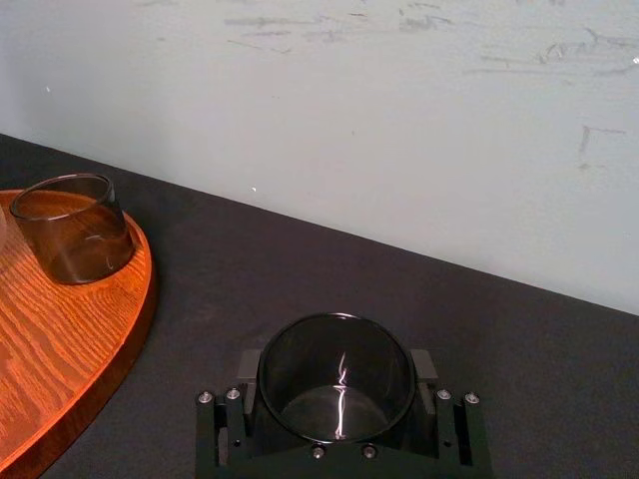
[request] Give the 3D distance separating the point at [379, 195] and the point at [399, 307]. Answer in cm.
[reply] 10.3 cm.
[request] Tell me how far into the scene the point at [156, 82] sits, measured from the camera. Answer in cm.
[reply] 38.8 cm.
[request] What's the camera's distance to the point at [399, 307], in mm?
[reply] 284 mm.
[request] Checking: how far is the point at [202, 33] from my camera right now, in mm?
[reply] 334 mm.
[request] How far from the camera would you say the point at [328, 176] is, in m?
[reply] 0.350 m.
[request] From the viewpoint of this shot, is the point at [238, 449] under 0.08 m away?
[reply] No.
